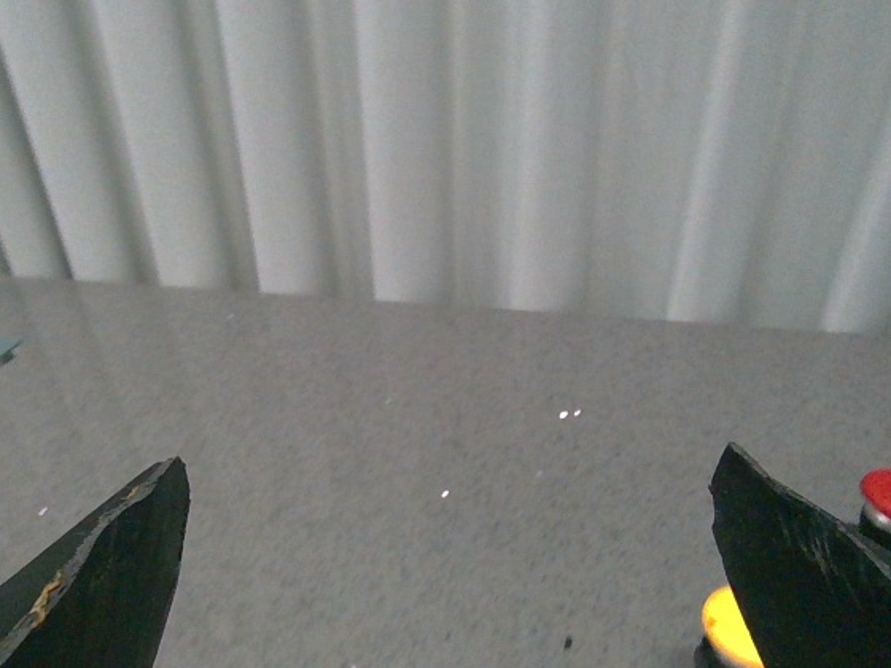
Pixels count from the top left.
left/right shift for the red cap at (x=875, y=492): 23.5 centimetres to the right.
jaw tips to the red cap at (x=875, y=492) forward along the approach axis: 15.3 centimetres.
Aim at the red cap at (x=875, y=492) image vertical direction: Down.
